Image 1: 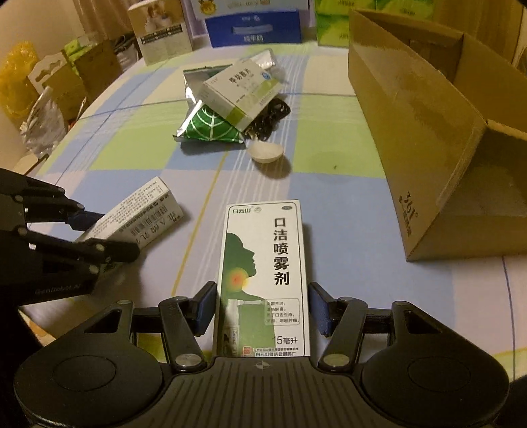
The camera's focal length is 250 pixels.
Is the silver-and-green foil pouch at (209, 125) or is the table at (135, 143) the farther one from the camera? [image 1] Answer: the table
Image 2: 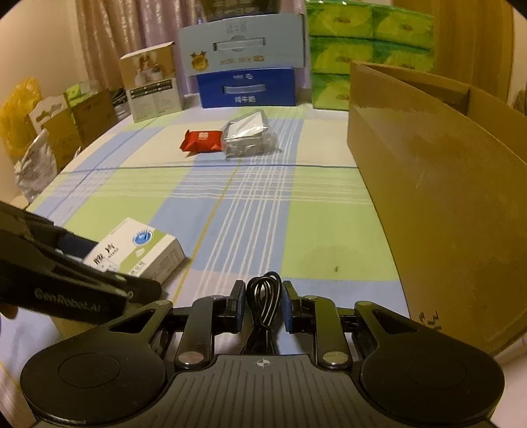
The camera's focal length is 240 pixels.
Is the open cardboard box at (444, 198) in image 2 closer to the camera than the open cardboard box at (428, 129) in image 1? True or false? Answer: true
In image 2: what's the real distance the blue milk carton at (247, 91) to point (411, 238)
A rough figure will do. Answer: 47 cm
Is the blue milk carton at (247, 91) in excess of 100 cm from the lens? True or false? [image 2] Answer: false
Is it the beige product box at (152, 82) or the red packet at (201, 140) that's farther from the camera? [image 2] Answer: the beige product box
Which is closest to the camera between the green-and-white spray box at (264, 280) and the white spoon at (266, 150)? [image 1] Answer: the green-and-white spray box
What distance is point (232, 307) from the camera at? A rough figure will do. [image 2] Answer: 10 cm
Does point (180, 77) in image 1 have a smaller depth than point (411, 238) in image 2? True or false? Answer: false
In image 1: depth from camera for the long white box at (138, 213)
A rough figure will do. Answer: 18 cm
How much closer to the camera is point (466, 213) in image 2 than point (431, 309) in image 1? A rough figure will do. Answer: 6 cm
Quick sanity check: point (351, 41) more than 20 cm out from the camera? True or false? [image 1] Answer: true
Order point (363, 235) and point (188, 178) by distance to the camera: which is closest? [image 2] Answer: point (363, 235)
